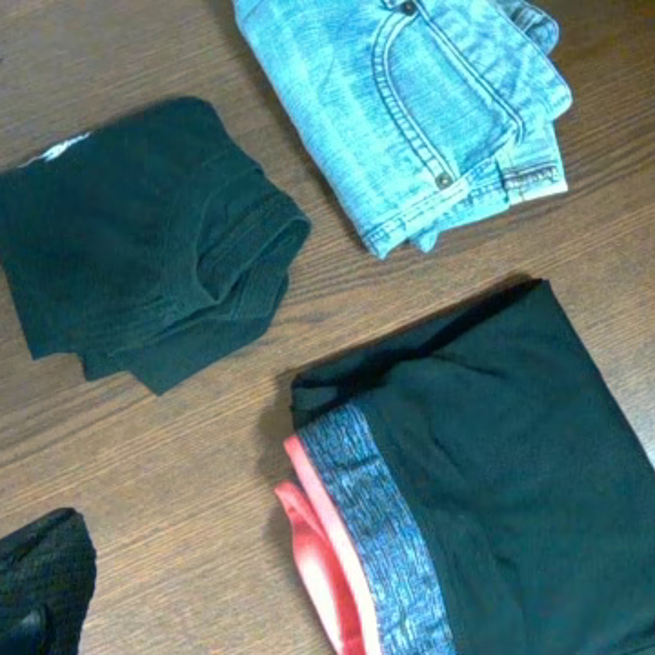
Looking at the image, how far left or right of the fingertips is the blue garment at pixel [423, 90]? In cm, please. Round it. Tell me briefly. -> From here, 3 centimetres to the right.
Looking at the image, how far left or right of the fingertips is the teal garment at pixel [148, 230]? In cm, please. Round it. Tell me briefly. -> From here, 13 centimetres to the left.
Looking at the image, how far left or right of the fingertips is the black garment at pixel [508, 444]? In cm, please. Round it. Tell me briefly. -> From here, 8 centimetres to the right.
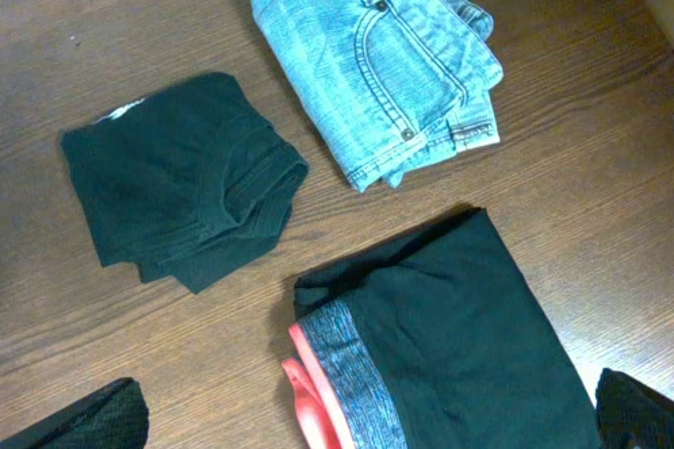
Looking at the image, how far left or right of the fingertips is the black garment at pixel [455, 330]? In cm, please. Round it. Tell me briefly. -> From here, 8 centimetres to the right.
Looking at the image, how far left or right of the fingertips is the blue garment at pixel [391, 66]? In cm, please. Round it. Tell me briefly. -> From here, 3 centimetres to the right.
Looking at the image, how far left or right of the fingertips is the teal garment at pixel [187, 171]? In cm, please. Round it. Tell me briefly. -> From here, 13 centimetres to the left.
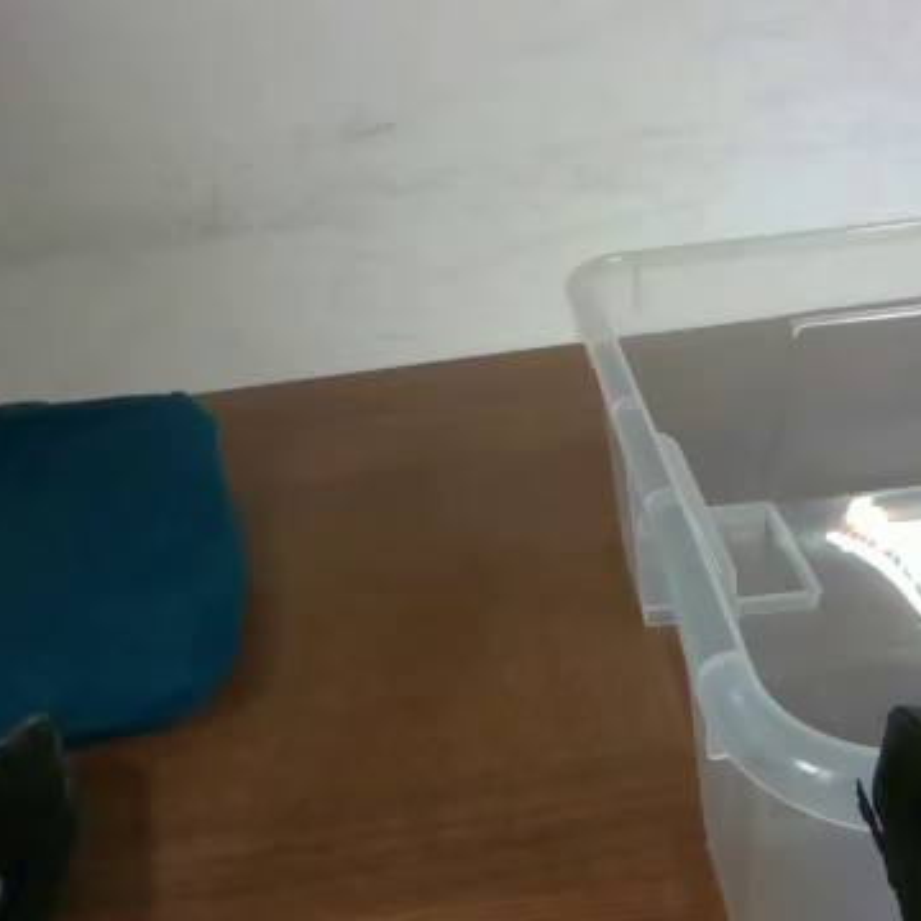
Looking at the image, how far left or right of the fingertips is the teal garment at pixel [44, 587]? In cm, please. Round it. Tell me briefly. -> From here, 19 centimetres to the left.
